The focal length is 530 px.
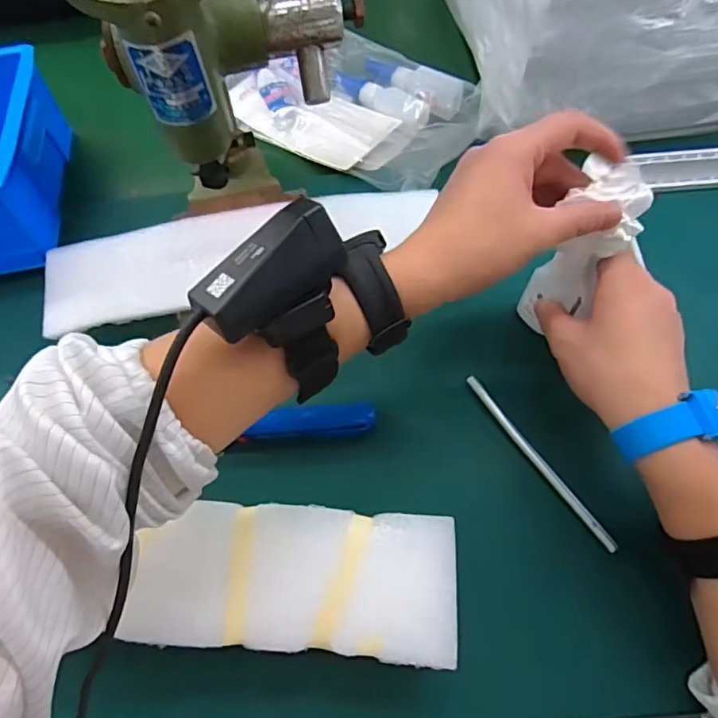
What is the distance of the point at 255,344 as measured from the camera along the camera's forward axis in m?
0.244

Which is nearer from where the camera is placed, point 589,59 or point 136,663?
point 136,663

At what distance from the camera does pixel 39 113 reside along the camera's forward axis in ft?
1.493

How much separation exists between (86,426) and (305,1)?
0.775 feet

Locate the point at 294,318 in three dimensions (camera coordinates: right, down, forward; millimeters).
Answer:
(-30, -18, 241)

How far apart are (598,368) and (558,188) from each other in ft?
0.367

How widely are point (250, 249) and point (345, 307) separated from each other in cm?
5.6

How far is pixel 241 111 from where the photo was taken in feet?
1.738

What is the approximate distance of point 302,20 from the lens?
27.7cm

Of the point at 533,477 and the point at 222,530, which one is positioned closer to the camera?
the point at 222,530

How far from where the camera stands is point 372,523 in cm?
32.4

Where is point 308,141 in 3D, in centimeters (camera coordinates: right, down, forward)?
(-4.9, -20.6, 50.3)

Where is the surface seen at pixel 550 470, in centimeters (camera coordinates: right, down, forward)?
(13.4, 7.9, 37.5)

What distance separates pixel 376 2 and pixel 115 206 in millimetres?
726

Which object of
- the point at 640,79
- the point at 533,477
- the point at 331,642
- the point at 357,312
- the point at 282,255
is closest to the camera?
the point at 282,255

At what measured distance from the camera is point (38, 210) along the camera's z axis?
433 millimetres

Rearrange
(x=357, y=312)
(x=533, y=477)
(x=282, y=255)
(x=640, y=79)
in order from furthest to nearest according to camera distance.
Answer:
1. (x=640, y=79)
2. (x=533, y=477)
3. (x=357, y=312)
4. (x=282, y=255)

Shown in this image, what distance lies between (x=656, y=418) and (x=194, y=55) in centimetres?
30.9

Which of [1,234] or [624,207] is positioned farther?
[1,234]

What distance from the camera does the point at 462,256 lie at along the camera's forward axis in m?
0.281

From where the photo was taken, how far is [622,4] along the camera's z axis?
1.232 feet

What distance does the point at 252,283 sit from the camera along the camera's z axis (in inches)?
8.74

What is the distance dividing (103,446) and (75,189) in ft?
1.406
